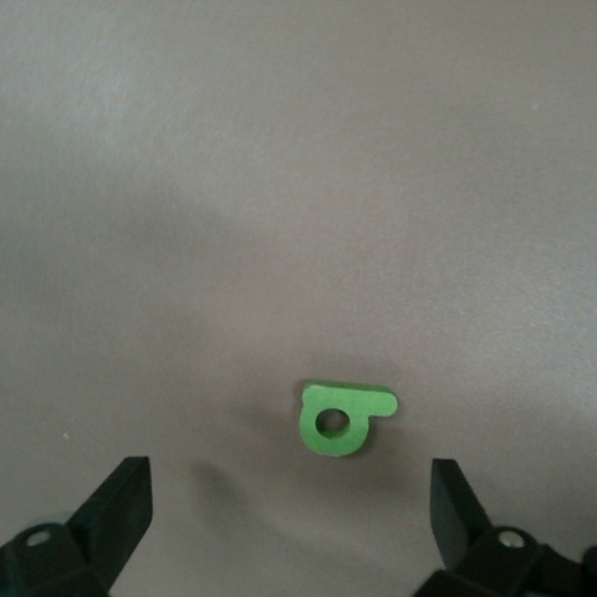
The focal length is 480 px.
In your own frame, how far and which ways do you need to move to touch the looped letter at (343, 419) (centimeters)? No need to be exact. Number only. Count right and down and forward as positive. (+2, -2, +1)
